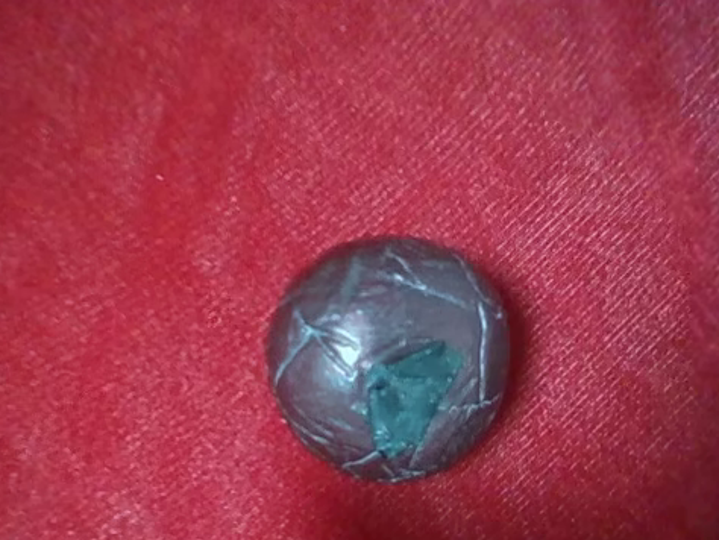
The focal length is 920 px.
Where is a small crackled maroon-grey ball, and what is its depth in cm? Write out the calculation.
Location: (389, 340)
Edges: (387, 238), (387, 481)
Apparent span = 481 - 238 = 243 px
Actual span ≈ 5.2 cm
Depth = focal length · actual span / apparent span = 920 · 5.2 / 243 = 19.7 cm
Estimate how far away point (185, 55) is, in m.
0.242
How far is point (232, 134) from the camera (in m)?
0.238
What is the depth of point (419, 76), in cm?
24.0
